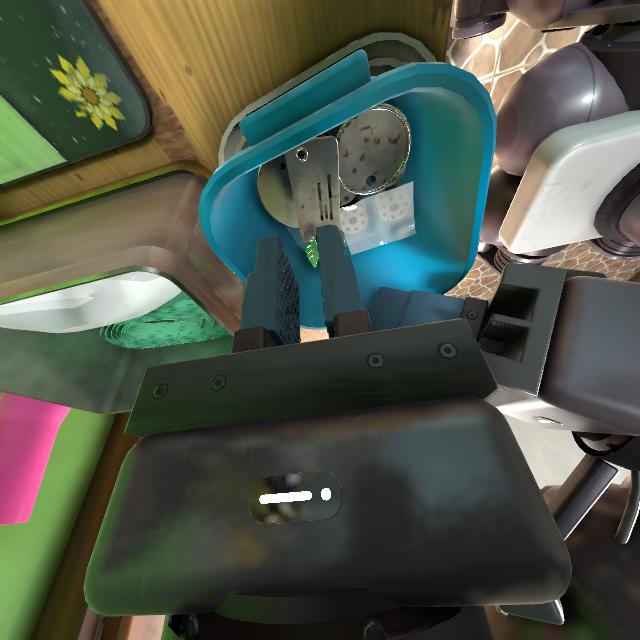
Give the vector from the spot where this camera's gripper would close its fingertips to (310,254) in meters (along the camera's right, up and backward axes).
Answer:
(0.000, 0.017, -0.050)

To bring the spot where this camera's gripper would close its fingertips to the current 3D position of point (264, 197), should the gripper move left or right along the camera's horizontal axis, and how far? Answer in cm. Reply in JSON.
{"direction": "left", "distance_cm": 2.6}

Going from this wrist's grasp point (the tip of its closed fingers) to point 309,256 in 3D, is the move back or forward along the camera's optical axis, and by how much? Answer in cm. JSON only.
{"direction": "forward", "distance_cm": 5.2}

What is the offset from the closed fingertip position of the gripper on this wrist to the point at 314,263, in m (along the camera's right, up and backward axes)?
(0.003, 0.012, -0.057)

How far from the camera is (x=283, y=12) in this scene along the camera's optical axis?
10.1cm

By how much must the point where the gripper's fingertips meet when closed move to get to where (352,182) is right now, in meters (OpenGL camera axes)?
(0.025, 0.047, -0.012)

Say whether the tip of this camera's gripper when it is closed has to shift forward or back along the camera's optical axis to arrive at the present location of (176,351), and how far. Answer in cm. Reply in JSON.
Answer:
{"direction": "forward", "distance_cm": 14.1}

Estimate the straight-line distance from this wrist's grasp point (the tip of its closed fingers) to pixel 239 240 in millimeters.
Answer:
37

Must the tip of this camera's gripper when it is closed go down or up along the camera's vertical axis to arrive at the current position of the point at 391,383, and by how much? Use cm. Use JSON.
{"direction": "down", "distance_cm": 4.6}

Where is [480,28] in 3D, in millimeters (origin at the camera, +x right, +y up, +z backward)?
(260, 473, -399)

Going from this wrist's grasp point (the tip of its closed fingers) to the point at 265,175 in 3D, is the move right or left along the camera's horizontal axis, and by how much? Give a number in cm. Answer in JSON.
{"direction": "left", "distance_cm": 2.3}

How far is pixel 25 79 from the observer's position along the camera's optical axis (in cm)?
10.7

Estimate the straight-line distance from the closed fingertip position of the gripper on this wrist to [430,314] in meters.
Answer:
0.076

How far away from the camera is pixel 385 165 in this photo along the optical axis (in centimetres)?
13.4

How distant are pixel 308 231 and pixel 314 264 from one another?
0.032 meters

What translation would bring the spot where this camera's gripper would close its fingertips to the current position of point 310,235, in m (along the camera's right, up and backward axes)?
(0.001, 0.023, -0.030)

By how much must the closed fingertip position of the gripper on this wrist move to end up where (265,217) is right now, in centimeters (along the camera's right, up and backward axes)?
(-2.8, 3.5, -3.1)

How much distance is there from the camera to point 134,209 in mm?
127
